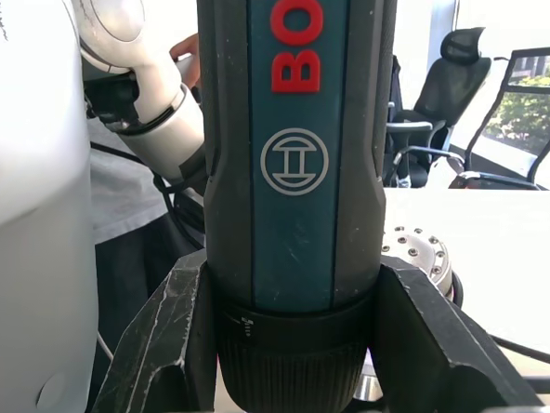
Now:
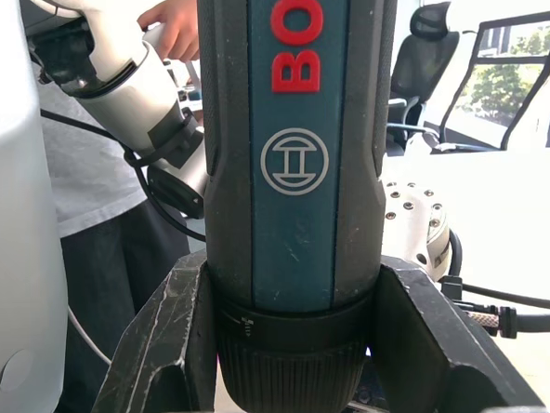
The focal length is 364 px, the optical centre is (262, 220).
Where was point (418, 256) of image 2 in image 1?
hidden
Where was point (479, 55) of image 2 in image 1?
[511, 83]
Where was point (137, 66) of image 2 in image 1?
[174, 110]
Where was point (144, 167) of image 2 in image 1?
[172, 194]
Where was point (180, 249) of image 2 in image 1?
hidden
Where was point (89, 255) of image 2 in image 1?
[112, 264]
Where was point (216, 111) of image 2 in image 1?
on the gripper
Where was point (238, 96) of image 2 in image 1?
on the gripper
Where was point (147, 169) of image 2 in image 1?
[174, 196]
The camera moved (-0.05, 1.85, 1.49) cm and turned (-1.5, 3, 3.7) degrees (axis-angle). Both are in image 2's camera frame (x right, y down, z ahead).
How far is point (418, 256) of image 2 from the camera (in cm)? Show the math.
Match in image 1: hidden, so can't triangulate
Estimated depth ≈ 17.1 cm
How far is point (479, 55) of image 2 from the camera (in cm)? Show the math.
Match in image 1: (511, 83)
Lens distortion: small
Without the rotation = (511, 83) rotated by (1.5, -3, -3.7) degrees = (477, 62)
Parallax in y = 62 − 55 = 7 px, too small to triangulate
Estimated depth ≈ 130.0 cm
